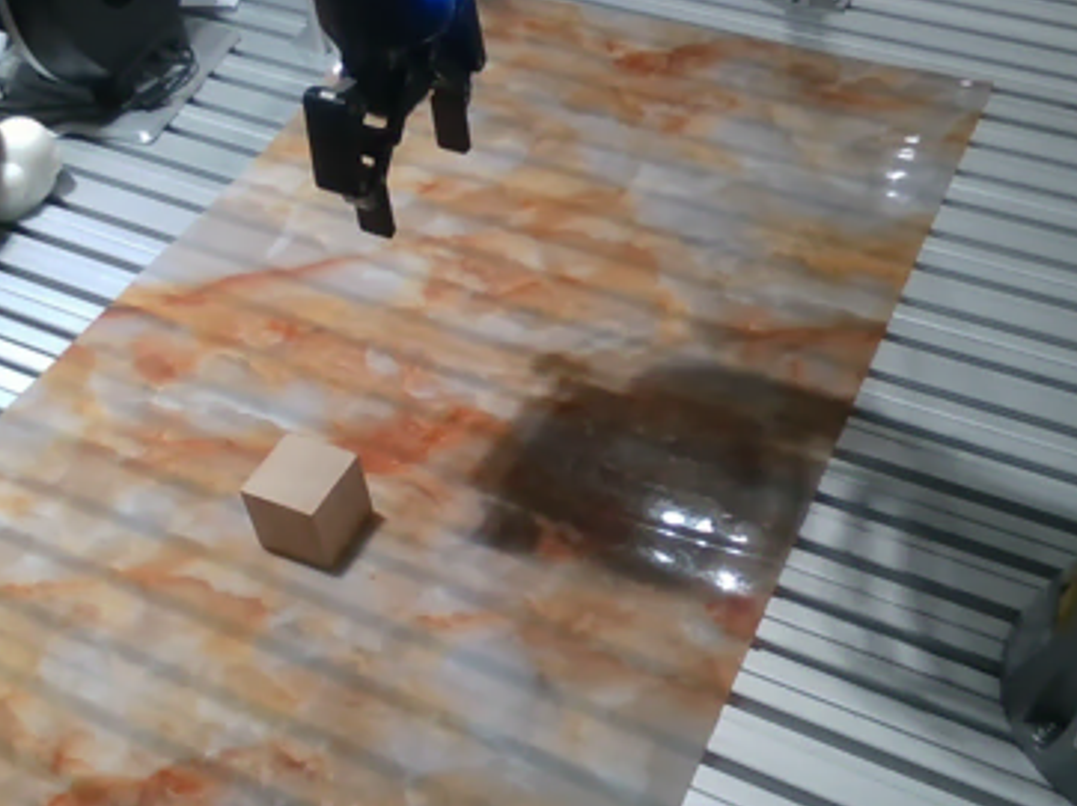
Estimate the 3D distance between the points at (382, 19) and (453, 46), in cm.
12.9
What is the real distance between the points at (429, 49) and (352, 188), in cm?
9.3
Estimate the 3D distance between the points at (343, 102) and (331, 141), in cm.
2.5
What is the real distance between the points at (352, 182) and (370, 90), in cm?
5.0
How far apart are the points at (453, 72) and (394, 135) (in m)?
0.066
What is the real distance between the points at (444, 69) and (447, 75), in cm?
0.6
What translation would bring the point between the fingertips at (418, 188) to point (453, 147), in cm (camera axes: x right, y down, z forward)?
1.9, -3.1, 2.4
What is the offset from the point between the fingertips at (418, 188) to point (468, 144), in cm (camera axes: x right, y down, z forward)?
2.9, -3.1, 1.7
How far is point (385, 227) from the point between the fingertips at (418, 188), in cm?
5.0
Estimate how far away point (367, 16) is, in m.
0.712
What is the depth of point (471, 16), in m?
0.807
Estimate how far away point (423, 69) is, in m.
0.780
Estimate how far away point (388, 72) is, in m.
0.749
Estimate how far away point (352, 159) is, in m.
0.741
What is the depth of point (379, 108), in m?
0.758
